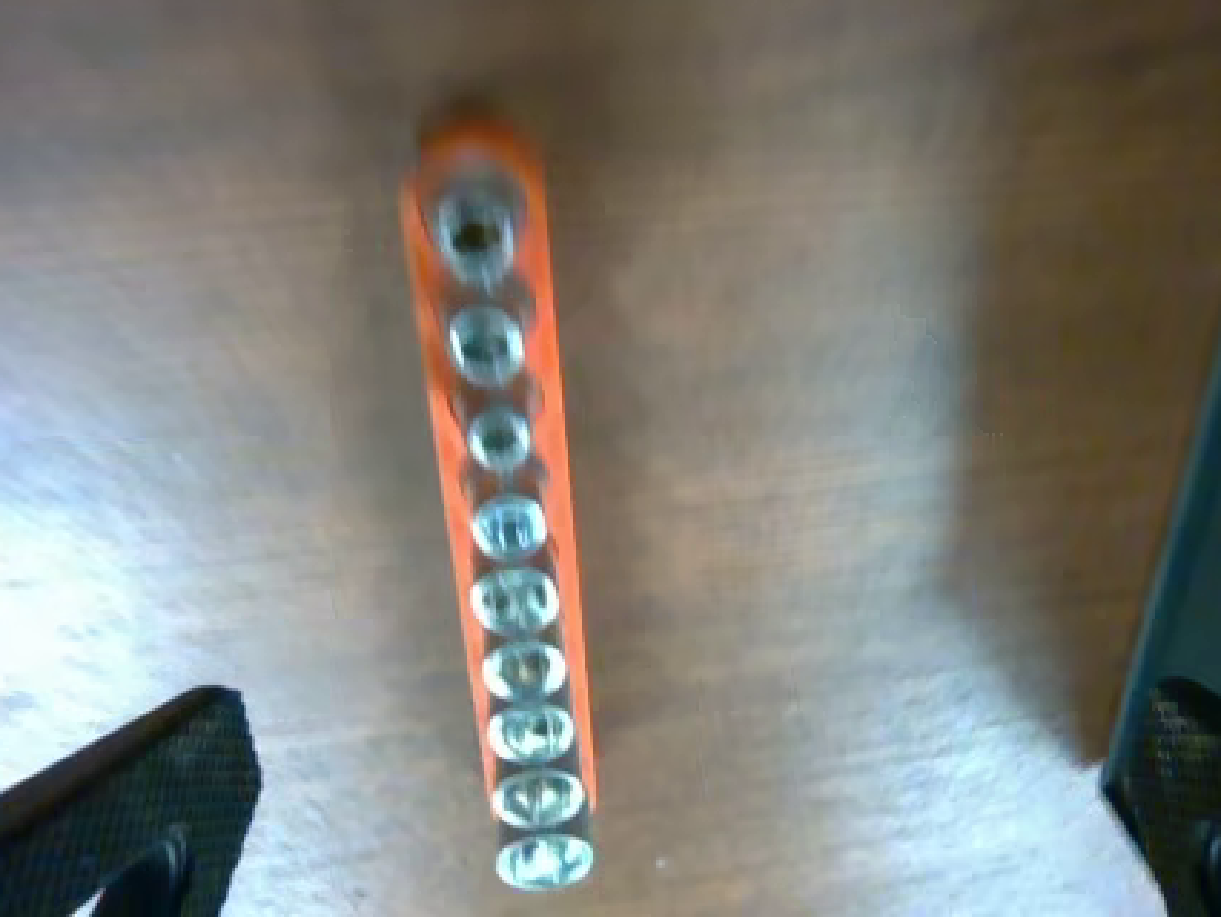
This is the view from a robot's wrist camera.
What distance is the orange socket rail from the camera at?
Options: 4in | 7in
4in
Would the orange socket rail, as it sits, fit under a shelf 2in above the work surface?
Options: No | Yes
Yes
